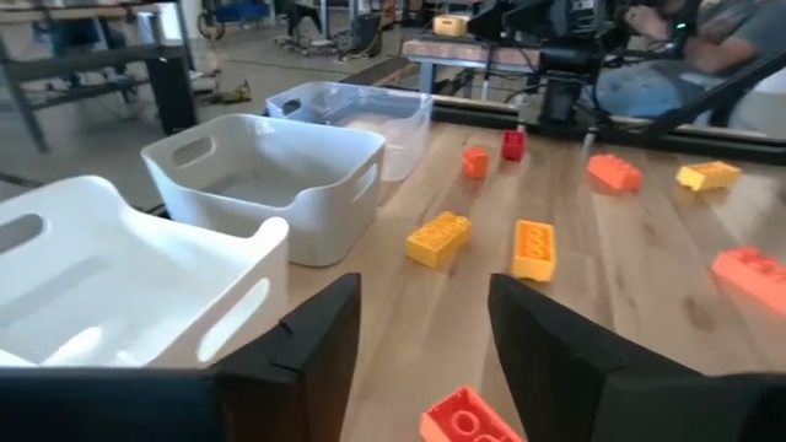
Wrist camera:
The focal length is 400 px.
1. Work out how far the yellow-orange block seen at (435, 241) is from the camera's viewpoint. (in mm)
It's roughly 344 millimeters from the lens.
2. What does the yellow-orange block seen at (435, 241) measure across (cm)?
I'd estimate 3.6 centimeters.
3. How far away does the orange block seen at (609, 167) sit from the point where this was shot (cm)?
About 50.5 centimeters.
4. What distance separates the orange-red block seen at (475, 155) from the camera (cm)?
49.7 centimeters, roughly.
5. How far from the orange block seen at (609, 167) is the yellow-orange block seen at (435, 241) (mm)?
Straight line: 301 millimeters.
